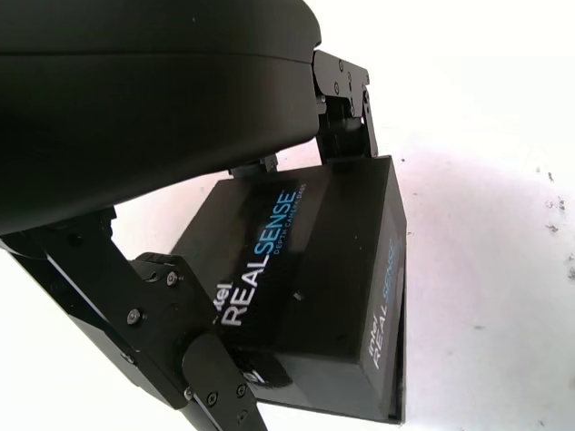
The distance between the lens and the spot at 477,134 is 24.8 cm.
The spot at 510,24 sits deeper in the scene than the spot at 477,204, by 4.4 cm.
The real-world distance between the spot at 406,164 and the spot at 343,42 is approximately 12.0 cm.
